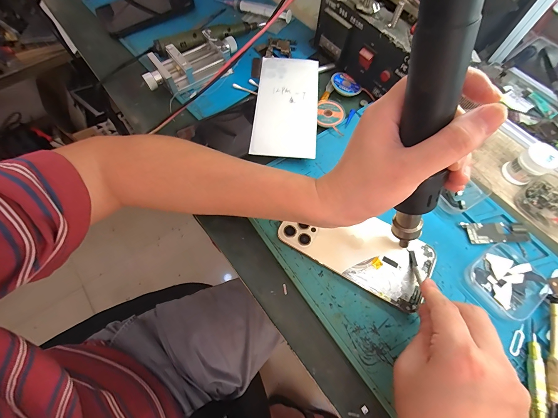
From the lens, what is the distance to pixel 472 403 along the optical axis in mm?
157

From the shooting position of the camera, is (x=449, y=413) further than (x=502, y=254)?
No

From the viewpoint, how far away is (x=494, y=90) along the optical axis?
0.521 ft

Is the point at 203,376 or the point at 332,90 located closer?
the point at 332,90

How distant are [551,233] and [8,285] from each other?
54.0 centimetres

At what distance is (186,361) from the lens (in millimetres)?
412

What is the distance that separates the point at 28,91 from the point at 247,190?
1.376m

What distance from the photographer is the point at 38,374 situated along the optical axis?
22.6 centimetres

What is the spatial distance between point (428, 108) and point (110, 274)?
114.9cm

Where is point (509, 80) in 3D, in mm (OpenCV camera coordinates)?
(350, -196, 395)

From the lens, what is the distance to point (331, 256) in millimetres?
272

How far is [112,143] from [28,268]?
125 mm

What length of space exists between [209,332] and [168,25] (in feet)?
1.661

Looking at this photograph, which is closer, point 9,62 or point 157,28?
point 157,28

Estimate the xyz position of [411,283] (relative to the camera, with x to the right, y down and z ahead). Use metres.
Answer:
(0.135, 0.077, 0.265)

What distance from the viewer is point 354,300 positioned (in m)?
0.263

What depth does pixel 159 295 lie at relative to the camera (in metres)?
0.603

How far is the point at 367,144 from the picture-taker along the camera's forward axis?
0.607 feet

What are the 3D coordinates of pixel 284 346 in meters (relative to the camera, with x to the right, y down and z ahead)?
(0.019, 0.481, 0.907)

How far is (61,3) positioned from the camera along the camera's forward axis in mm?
484

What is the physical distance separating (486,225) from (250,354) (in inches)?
15.48

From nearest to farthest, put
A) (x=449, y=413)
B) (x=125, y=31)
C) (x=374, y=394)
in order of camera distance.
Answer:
(x=449, y=413)
(x=374, y=394)
(x=125, y=31)

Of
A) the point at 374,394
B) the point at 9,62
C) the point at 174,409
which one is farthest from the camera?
the point at 9,62
